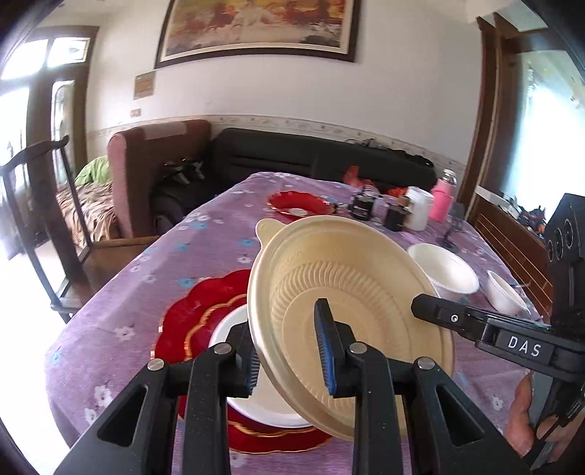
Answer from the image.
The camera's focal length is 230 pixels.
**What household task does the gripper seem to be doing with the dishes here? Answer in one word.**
Stacking

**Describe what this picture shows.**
A black gripper holds a cream-coloured bowl over a dining table with a purple floral tablecloth, red plates, white bowls and small jars, with a dark sofa and a framed painting behind it.

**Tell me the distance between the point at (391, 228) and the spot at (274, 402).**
52.0 cm.

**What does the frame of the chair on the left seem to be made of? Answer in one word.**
Wood

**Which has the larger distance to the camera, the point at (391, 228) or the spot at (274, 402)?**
The point at (391, 228).

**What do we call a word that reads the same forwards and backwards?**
It is called a palindrome.

